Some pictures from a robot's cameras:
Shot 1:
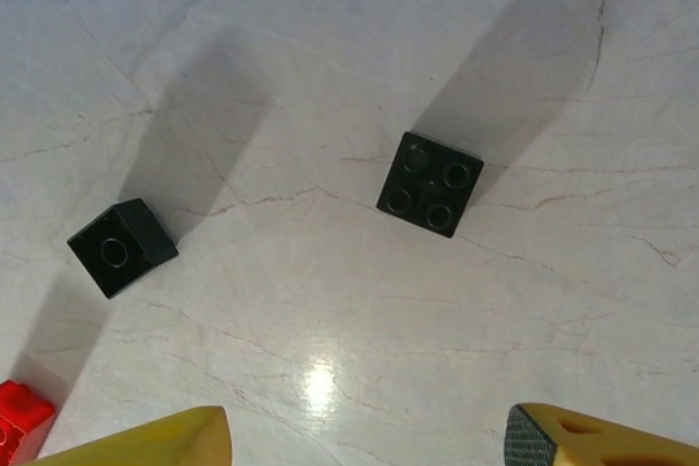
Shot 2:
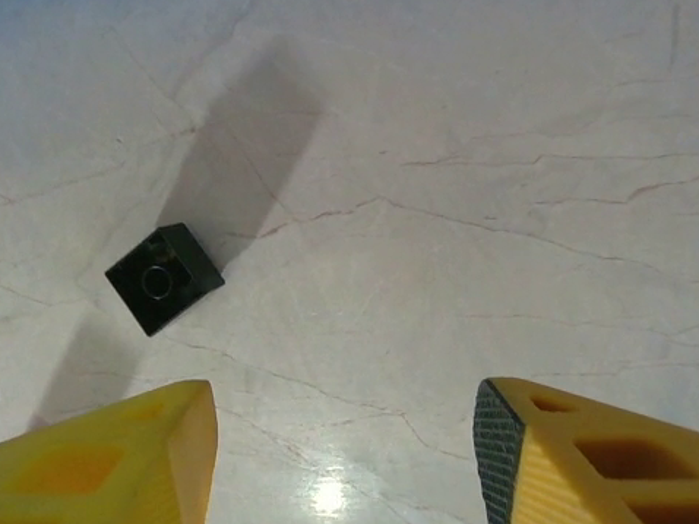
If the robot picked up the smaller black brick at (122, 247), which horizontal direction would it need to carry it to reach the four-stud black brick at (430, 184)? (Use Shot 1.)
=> right
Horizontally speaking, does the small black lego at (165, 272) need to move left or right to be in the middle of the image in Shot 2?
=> right
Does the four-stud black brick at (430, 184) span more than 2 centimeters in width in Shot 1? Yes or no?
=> yes
